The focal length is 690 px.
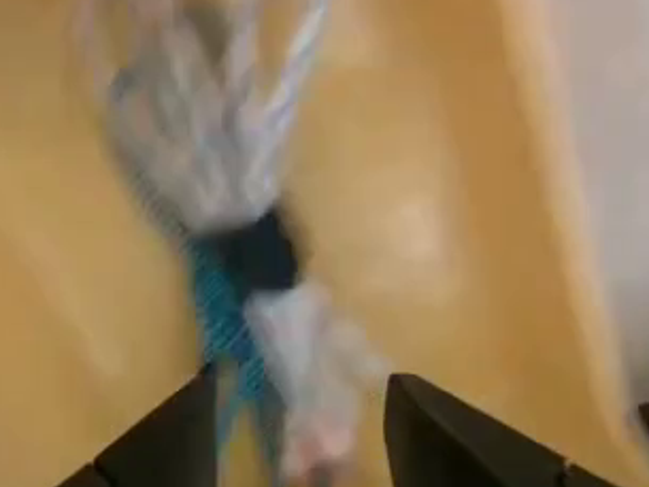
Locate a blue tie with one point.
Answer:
[222,317]

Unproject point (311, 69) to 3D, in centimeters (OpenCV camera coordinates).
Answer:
(-0.4, -4.5, 18.3)

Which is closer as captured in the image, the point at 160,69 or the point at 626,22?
the point at 160,69

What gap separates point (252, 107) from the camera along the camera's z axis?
0.177 m

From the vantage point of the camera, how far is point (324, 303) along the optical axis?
0.665ft

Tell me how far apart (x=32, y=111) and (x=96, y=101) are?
1.7 cm

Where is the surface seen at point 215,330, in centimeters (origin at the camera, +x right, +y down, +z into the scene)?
(-3.2, 2.5, 19.5)

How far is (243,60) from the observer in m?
0.173

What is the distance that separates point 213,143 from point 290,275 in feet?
0.137

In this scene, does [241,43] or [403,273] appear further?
[403,273]

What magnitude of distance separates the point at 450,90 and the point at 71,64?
100 millimetres

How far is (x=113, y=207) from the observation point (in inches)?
7.30

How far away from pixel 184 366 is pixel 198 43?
0.093 metres

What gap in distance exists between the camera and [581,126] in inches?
8.01

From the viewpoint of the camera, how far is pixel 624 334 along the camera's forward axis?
0.229 meters

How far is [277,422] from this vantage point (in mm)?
202

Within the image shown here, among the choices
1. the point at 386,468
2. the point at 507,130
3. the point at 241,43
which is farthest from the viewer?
the point at 386,468

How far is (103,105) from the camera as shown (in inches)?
6.91
